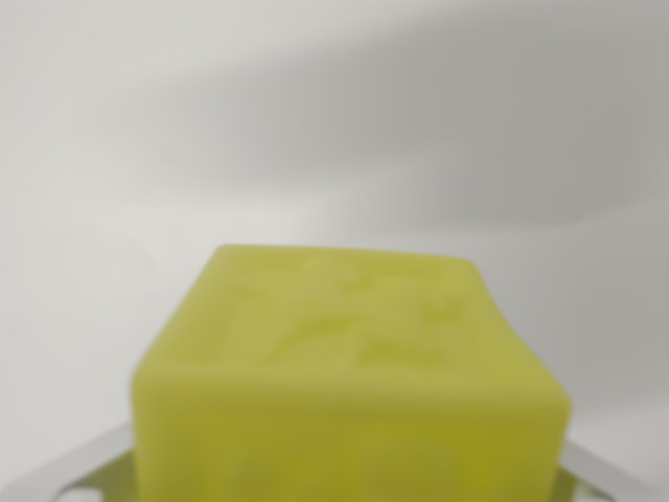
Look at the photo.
depth reading for point x=372, y=116: 21.2 cm
shallower of point x=205, y=23 and point x=58, y=334: point x=205, y=23
point x=507, y=154 observed depth: 21.6 cm
lens-to-point x=109, y=192 distance: 22.2 cm
depth of point x=43, y=95: 21.0 cm
point x=523, y=284 camera distance: 23.3 cm
